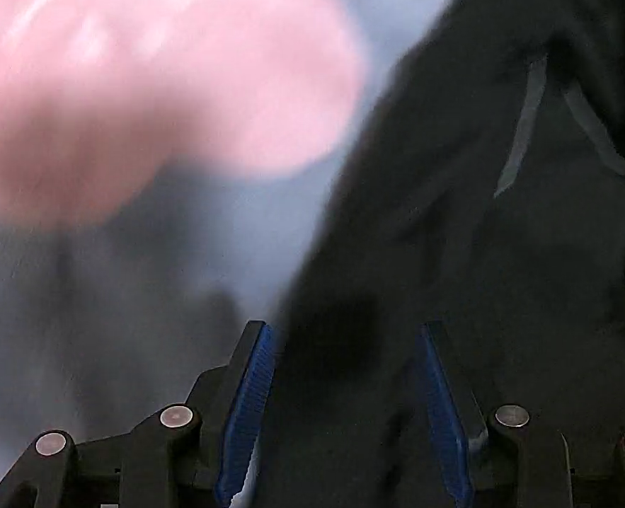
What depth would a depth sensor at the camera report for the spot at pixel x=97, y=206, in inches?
5.6in.
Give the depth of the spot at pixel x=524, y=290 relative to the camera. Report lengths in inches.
8.4in.
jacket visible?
Yes.
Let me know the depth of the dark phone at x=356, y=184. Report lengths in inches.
Not in this picture.
